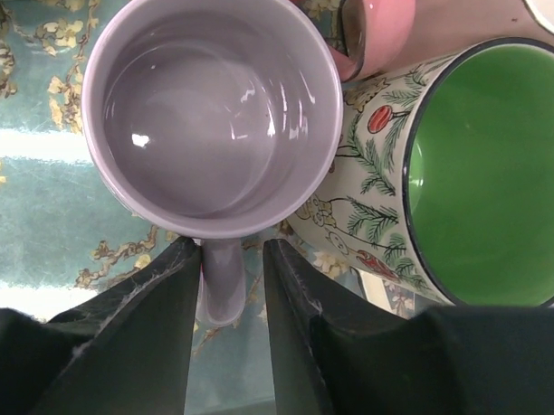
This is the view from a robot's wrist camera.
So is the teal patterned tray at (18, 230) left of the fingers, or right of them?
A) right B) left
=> B
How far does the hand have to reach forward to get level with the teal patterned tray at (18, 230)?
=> 31 millimetres
